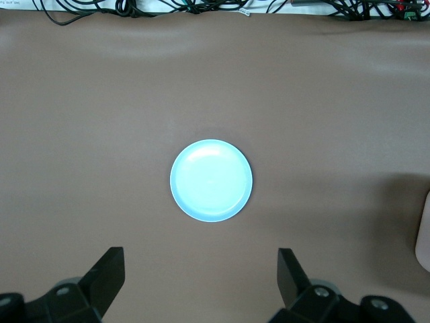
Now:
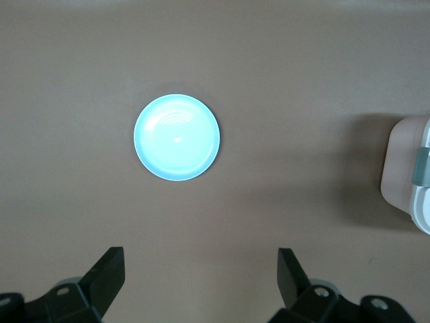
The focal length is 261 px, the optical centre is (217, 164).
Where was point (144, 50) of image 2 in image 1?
[188, 96]
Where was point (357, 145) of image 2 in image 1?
[390, 203]
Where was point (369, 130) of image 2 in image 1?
[405, 190]
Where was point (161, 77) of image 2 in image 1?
[201, 122]
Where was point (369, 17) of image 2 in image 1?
[408, 80]
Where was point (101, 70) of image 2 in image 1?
[148, 111]
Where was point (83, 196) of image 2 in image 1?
[116, 226]
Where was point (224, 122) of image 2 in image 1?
[257, 169]
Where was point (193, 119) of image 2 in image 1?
[227, 163]
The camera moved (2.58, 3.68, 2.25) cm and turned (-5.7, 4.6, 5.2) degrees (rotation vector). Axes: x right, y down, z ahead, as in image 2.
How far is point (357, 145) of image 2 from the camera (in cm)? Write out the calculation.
Match in image 1: (390, 203)
Lens distortion: small
Corrected for the turn = (390, 203) rotated by (5.7, -4.6, -5.2) degrees = (362, 162)
Shift in y = 162 - 145 = 17 px
Pixels from centre = 162 - 164 = -2 px
Depth = (focal length · move down - pixels from centre · move ahead) / shift = (261 · 3.68 - (-2) · 2.25) / 17 = (960.48 - (-4.5)) / 17 = 964.98 / 17 = 56.8 cm
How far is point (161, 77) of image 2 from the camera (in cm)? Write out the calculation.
Match in image 1: (201, 122)
Lens distortion: small
Corrected for the turn = (201, 122) rotated by (5.7, -4.6, -5.2) degrees = (174, 97)
Shift in y = 97 - 77 = 20 px
Pixels from centre = 97 - 164 = -67 px
Depth = (focal length · move down - pixels from centre · move ahead) / shift = (261 · 3.68 - (-67) · 2.25) / 20 = (960.48 - (-150.75)) / 20 = 1111.23 / 20 = 55.6 cm
